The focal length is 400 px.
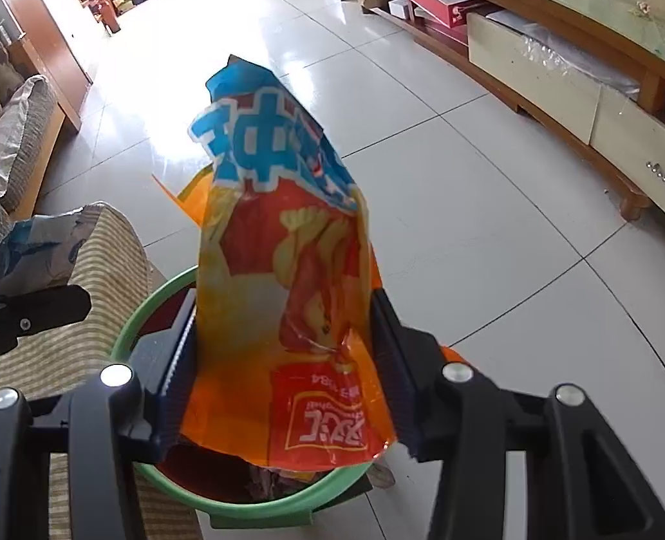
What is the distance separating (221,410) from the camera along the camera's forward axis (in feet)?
0.360

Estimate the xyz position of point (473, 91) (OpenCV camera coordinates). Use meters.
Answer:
(0.457, -0.536, 1.096)

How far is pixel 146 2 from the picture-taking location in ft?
10.181

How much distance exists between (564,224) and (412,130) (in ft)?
1.652

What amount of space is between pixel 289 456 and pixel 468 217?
0.824 m

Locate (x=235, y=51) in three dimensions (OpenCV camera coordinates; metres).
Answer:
(-0.455, -1.048, 1.662)

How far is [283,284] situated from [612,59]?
86.0cm

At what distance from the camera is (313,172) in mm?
95

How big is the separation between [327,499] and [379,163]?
896 mm

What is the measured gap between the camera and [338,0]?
1771 millimetres

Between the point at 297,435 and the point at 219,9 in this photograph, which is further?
the point at 219,9

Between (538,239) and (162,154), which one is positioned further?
(162,154)

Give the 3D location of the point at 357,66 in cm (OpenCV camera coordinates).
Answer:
(10.7, -73.8, 132.0)

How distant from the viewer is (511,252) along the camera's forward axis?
783 mm

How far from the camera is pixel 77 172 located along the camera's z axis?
4.510 feet

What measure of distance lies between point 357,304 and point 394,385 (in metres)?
0.025

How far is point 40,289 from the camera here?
13.9 centimetres

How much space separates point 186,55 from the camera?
1.794 meters

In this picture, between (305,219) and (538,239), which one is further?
(538,239)

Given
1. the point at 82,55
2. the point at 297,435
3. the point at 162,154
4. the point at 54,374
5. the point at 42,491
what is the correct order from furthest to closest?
the point at 82,55 → the point at 162,154 → the point at 54,374 → the point at 297,435 → the point at 42,491

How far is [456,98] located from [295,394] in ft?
3.912

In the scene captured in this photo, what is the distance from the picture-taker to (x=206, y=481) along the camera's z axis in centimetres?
31.9

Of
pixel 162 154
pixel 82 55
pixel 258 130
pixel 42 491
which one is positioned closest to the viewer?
pixel 42 491
